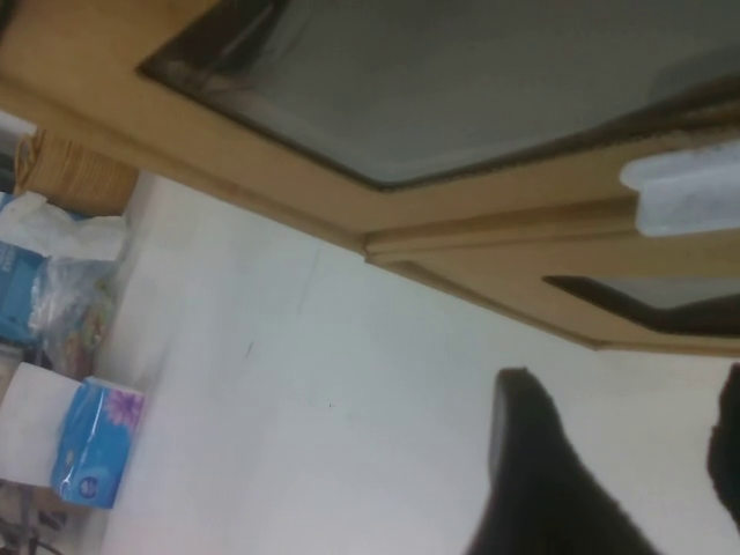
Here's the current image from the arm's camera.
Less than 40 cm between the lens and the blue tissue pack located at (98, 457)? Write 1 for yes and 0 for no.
0
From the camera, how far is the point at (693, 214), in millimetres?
140 mm, roughly.
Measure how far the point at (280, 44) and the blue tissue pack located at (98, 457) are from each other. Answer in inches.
About 30.8 in apart.
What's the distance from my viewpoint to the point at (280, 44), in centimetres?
14.4 cm.
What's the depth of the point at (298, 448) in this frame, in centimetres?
Roughly 54.8 cm.
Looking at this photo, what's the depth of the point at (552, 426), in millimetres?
That's 93 mm.
